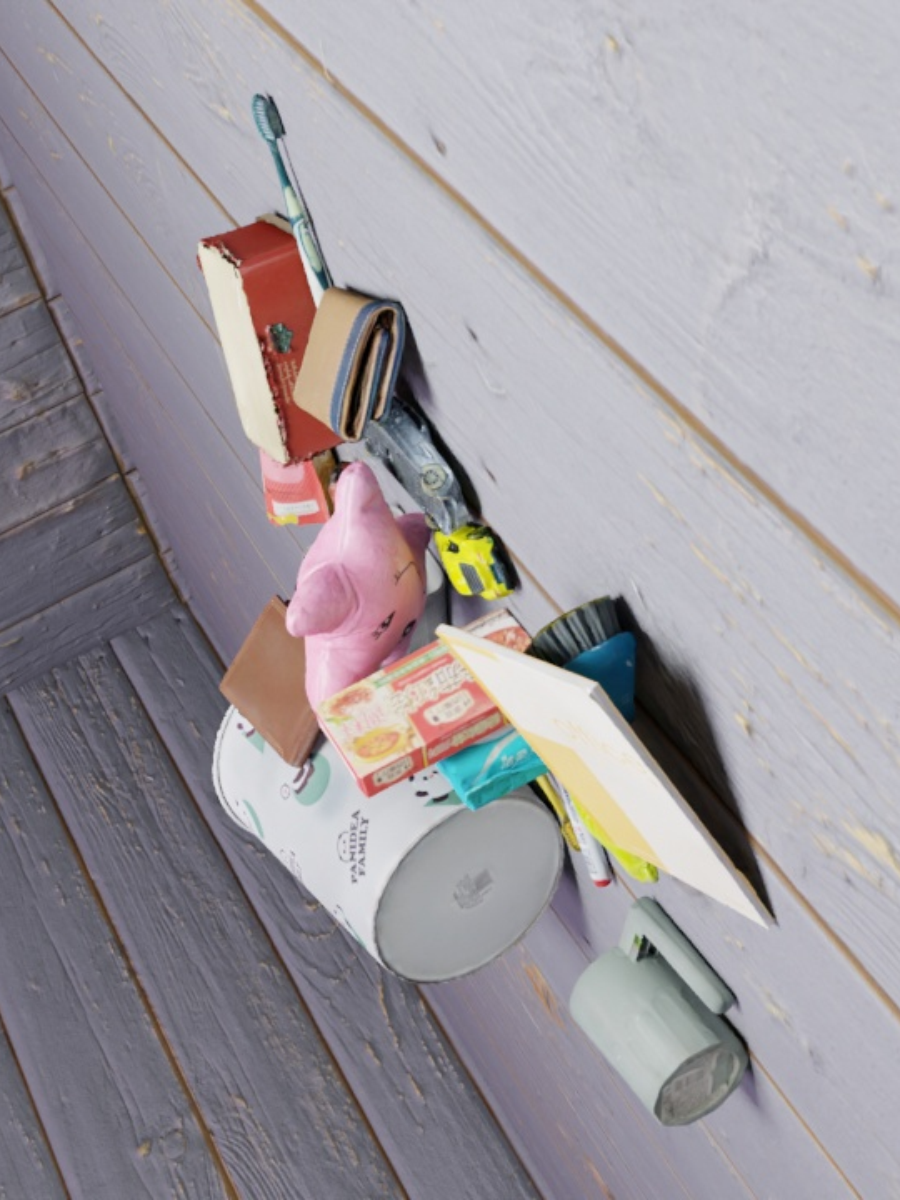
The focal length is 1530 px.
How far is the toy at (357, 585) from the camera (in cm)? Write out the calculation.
Edges: (395, 512), (313, 708)
Physical span ≈ 15.0 cm
Span in pixels = √((395 − 313)² + (708 − 512)²) = 212 px
Depth = focal length × physical span / span in pixels = 1530 × 15.0 / 212 = 108.3 cm
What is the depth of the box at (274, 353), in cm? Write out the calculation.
Edges: (241, 225), (301, 460)
Physical span ≈ 17.8 cm
Span in pixels = √((301 − 241)² + (460 − 225)²) = 243 px
Depth = focal length × physical span / span in pixels = 1530 × 17.8 / 243 = 112.1 cm
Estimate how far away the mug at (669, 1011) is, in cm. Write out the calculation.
Edges: (604, 952), (727, 1100)
Physical span ≈ 13.4 cm
Span in pixels = √((727 − 604)² + (1100 − 952)²) = 192 px
Depth = focal length × physical span / span in pixels = 1530 × 13.4 / 192 = 106.8 cm
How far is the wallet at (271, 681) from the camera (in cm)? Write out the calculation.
Edges: (273, 595), (299, 768)
Physical span ≈ 14.5 cm
Span in pixels = √((299 − 273)² + (768 − 595)²) = 175 px
Depth = focal length × physical span / span in pixels = 1530 × 14.5 / 175 = 126.8 cm
